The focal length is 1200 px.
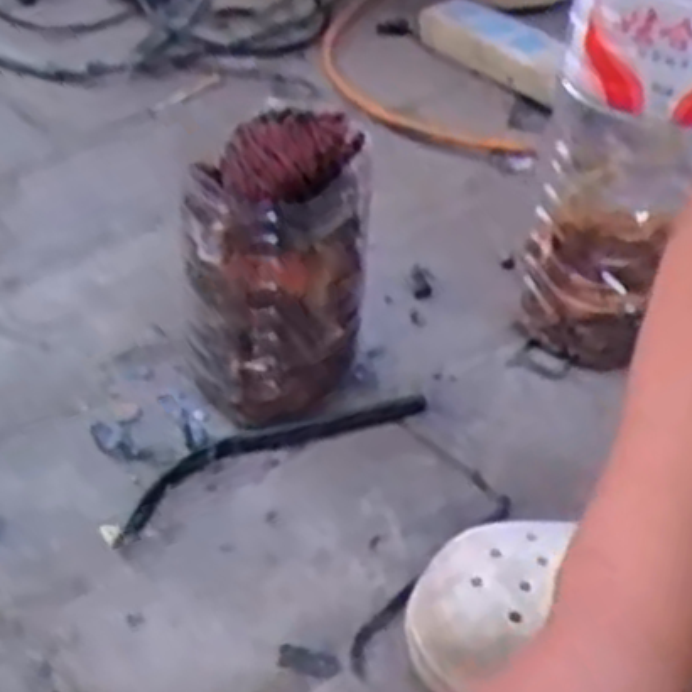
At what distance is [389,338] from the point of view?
732mm

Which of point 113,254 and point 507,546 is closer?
point 507,546

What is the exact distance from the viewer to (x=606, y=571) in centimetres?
36.9

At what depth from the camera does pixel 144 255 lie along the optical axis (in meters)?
0.819

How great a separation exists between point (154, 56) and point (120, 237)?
0.243 meters

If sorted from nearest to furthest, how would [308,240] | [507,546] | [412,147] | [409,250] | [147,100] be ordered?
[507,546] < [308,240] < [409,250] < [412,147] < [147,100]

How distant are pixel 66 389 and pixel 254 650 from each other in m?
0.230

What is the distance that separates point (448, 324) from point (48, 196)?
336 millimetres

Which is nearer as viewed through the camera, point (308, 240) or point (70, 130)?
point (308, 240)

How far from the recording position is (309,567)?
23.57 inches

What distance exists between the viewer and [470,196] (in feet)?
2.694

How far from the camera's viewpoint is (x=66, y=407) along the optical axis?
0.700 m

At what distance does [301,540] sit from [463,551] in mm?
98

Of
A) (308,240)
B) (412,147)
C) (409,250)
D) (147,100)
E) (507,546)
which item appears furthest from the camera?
(147,100)

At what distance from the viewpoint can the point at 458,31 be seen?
101.1 centimetres

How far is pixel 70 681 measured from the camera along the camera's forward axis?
21.85 inches

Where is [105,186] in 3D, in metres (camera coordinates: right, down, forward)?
(-0.178, -0.118, 0.880)

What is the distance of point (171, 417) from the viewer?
68.5 centimetres

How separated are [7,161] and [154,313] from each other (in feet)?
0.833

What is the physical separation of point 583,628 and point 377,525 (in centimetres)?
26.3

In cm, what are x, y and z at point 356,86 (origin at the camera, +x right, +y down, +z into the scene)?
(0.8, -20.3, 94.6)

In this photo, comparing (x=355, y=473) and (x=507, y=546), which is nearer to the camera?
(x=507, y=546)

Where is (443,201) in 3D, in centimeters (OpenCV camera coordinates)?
(6.5, -9.7, 81.0)
